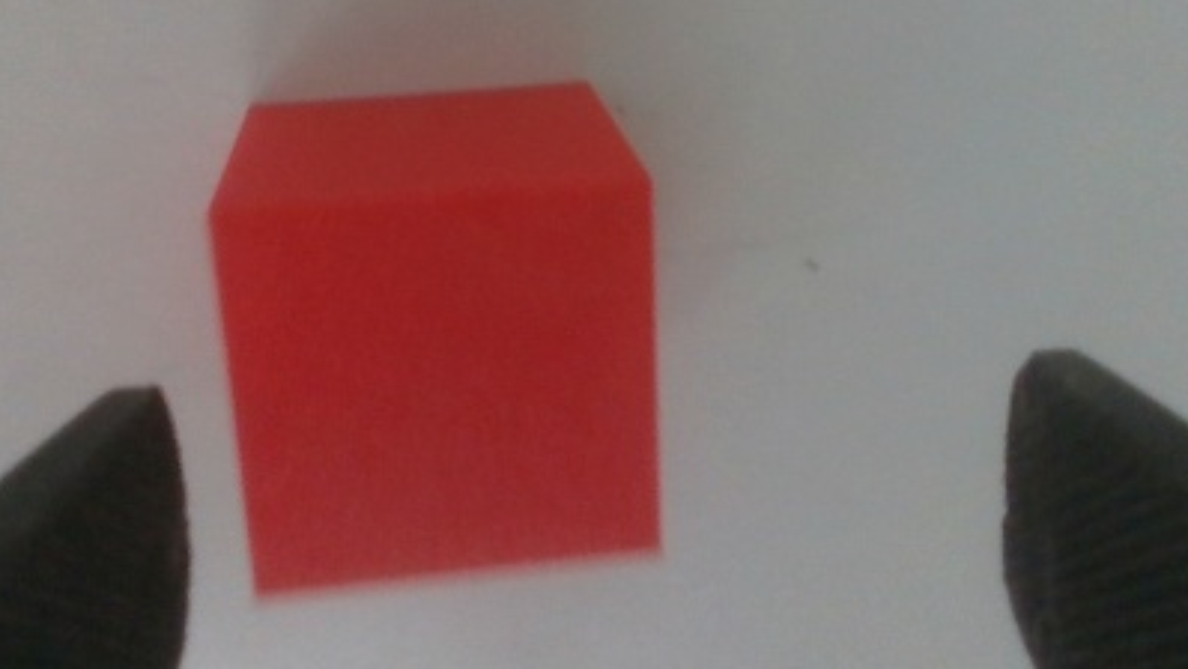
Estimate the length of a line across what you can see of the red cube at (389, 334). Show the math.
Actual size ≈ 4.7 cm
Edge pixels: (228, 352), (652, 305)
Size in the image = √((652 - 228)² + (352 - 305)²) = 427 px
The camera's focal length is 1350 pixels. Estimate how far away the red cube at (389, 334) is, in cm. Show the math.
Depth = focal length × actual size / size in the image = 1350 × 4.7 / 427 = 14.9 cm
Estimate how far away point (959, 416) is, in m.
0.217
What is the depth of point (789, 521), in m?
0.218
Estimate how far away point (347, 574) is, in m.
0.142
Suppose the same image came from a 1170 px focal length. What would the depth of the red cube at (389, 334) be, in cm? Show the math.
Depth = focal length × actual size / size in the image = 1170 × 4.7 / 427 = 12.9 cm
